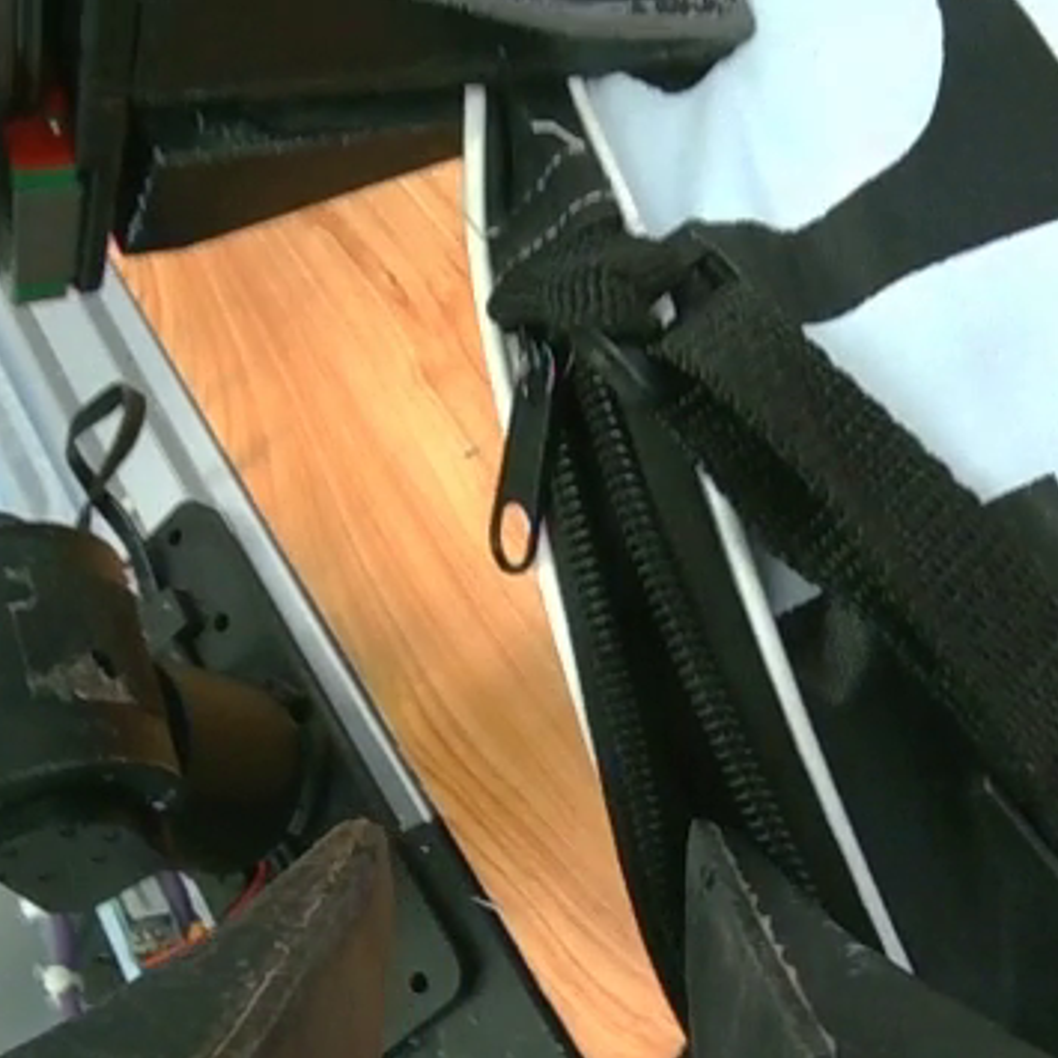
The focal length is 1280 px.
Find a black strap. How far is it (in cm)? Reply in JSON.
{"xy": [835, 484], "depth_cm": 12.7}
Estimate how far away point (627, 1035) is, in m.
0.348
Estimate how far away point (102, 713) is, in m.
0.293
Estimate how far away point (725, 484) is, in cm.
13.2
